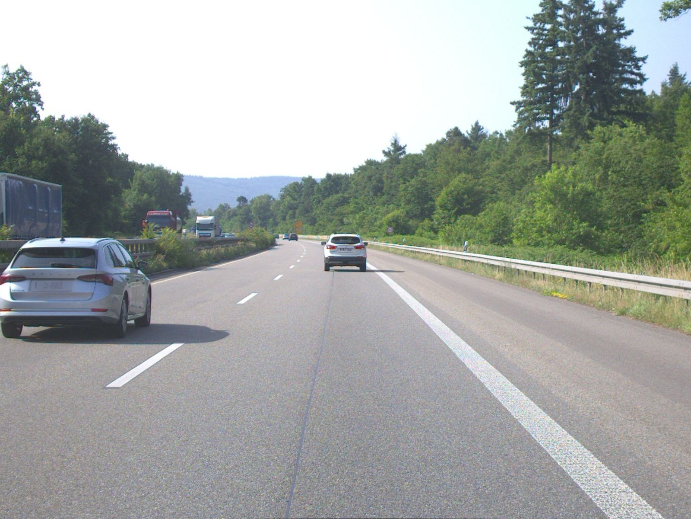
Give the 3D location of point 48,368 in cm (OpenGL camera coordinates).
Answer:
(-339, -123, -1693)

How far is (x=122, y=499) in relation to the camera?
864 cm

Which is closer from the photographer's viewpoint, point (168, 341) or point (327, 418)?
point (327, 418)

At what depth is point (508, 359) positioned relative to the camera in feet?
61.7

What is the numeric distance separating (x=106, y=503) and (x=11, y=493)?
66 cm

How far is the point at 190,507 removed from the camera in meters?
8.41

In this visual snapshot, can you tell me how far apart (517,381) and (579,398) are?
1640mm

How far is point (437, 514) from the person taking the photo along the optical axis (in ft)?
26.8

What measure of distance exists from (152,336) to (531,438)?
11600 mm

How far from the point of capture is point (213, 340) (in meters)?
21.4

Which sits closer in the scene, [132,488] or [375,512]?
[375,512]

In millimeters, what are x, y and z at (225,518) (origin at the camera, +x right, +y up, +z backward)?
(-660, -1411, -8148)

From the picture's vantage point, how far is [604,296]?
33.1m

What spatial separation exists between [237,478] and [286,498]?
0.73m

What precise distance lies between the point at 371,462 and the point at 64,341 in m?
11.8

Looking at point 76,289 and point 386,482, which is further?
point 76,289

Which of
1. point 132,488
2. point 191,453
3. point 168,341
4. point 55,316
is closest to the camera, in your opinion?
point 132,488

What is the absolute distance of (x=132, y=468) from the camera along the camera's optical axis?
32.2ft

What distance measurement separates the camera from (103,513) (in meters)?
8.12

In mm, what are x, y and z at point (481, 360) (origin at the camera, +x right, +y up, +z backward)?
(1704, -1254, -18501)

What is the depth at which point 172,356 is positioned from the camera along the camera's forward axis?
18.5m

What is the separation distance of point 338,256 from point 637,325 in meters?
35.5

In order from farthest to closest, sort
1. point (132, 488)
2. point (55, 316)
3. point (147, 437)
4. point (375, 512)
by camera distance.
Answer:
point (55, 316), point (147, 437), point (132, 488), point (375, 512)
